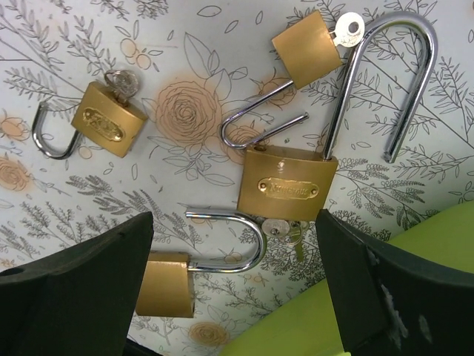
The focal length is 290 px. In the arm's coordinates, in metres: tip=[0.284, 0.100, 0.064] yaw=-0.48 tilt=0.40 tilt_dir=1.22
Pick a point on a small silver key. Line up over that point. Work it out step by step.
Small silver key: at (278, 228)
Going straight down, the gripper lands at: (238, 182)
Offset right in the picture ≈ 0.028 m
Offset up in the picture ≈ -0.038 m
Picture right, in the arm's axes = (cos(yaw), sin(yaw)) = (cos(-0.48), sin(-0.48)) = (0.887, -0.462)
Picture up, in the arm's axes = (-sin(yaw), cos(yaw)) = (0.462, 0.887)
Move = offset right × picture right + offset up × picture up = 0.028 × (0.887, -0.462) + (-0.038) × (0.462, 0.887) = (0.007, -0.047) m
New position = tip + move = (0.284, 0.100) + (0.007, -0.047) = (0.291, 0.053) m
Distance to move = √(0.007² + (-0.047)²) = 0.048 m
Lined up to begin with (within 0.02 m)? 0.048 ≥ 0.02, so no
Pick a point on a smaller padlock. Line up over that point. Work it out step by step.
Smaller padlock: at (305, 49)
Going straight down, the gripper lands at: (238, 182)
Offset right in the picture ≈ 0.033 m
Offset up in the picture ≈ 0.077 m
Picture right, in the arm's axes = (cos(yaw), sin(yaw)) = (cos(-0.48), sin(-0.48)) = (0.887, -0.462)
Picture up, in the arm's axes = (-sin(yaw), cos(yaw)) = (0.462, 0.887)
Move = offset right × picture right + offset up × picture up = 0.033 × (0.887, -0.462) + 0.077 × (0.462, 0.887) = (0.065, 0.053) m
New position = tip + move = (0.284, 0.100) + (0.065, 0.053) = (0.349, 0.153) m
Distance to move = √(0.065² + 0.053²) = 0.084 m
Lined up to begin with (within 0.02 m)? 0.084 ≥ 0.02, so no
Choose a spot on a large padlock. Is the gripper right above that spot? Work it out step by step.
Large padlock: at (289, 189)
Going straight down, the gripper lands at: (238, 182)
Offset right in the picture ≈ 0.031 m
Offset up in the picture ≈ -0.002 m
Picture right, in the arm's axes = (cos(yaw), sin(yaw)) = (cos(-0.48), sin(-0.48)) = (0.887, -0.462)
Picture up, in the arm's axes = (-sin(yaw), cos(yaw)) = (0.462, 0.887)
Move = offset right × picture right + offset up × picture up = 0.031 × (0.887, -0.462) + (-0.002) × (0.462, 0.887) = (0.027, -0.016) m
New position = tip + move = (0.284, 0.100) + (0.027, -0.016) = (0.311, 0.084) m
Distance to move = √(0.027² + (-0.016)²) = 0.031 m
Lined up (within 0.02 m)? 0.031 ≥ 0.02, so no
